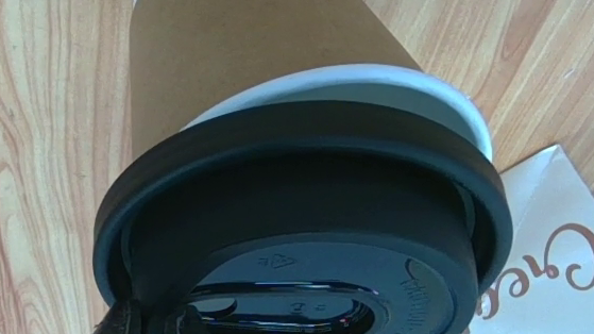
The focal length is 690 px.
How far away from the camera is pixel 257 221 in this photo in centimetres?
12.4

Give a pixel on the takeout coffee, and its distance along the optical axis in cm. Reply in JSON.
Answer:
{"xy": [244, 30], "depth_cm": 15.5}

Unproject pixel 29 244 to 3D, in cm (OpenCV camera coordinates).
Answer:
(-11.7, 3.3, 28.3)

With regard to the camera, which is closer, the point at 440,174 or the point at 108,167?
the point at 440,174

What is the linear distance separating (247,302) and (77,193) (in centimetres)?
15.0

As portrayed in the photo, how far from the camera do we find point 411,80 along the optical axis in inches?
5.62

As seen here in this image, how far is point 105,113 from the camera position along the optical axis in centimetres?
24.4

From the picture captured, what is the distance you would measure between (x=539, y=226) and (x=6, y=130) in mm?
222

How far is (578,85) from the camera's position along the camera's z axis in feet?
1.01

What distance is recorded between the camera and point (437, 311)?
0.489 feet

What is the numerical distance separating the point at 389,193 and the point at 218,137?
3.3 cm

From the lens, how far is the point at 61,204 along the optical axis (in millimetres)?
271

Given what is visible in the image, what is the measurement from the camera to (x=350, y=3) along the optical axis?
6.84 inches

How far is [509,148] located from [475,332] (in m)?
0.08

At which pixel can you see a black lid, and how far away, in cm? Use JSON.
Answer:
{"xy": [308, 237], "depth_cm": 12.4}

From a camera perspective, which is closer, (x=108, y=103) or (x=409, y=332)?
(x=409, y=332)

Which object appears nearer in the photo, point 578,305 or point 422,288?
point 422,288

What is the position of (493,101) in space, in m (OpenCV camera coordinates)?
(0.076, -0.025, 0.300)

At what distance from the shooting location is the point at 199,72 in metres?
0.15
